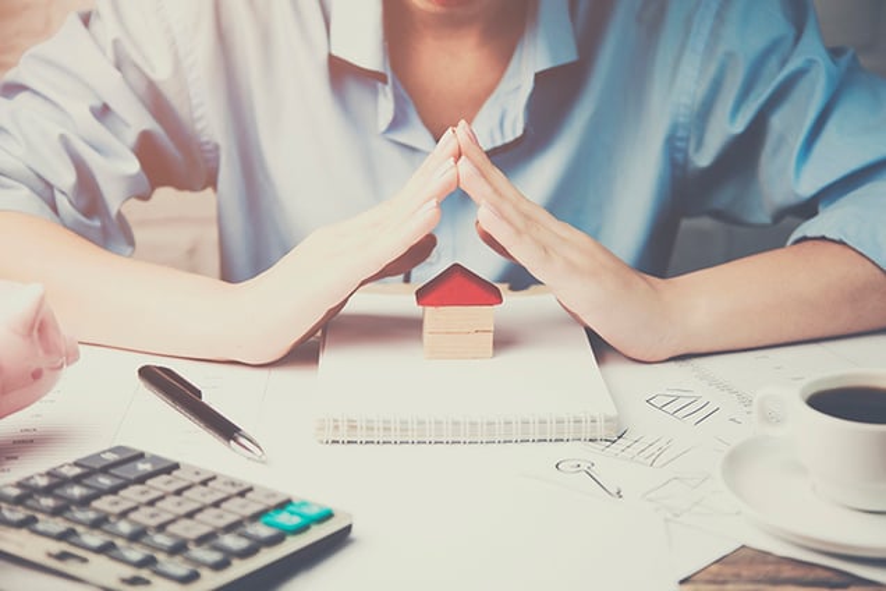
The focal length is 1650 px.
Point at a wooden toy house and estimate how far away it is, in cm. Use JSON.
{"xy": [457, 314], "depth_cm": 94.4}
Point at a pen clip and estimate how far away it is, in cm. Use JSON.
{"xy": [179, 381], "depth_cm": 90.3}
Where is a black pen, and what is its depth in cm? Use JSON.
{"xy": [198, 409], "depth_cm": 87.1}
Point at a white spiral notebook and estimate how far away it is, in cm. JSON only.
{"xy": [459, 389], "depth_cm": 90.0}
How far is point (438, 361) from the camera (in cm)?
94.5
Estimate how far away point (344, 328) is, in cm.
99.8
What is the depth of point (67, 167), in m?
1.125
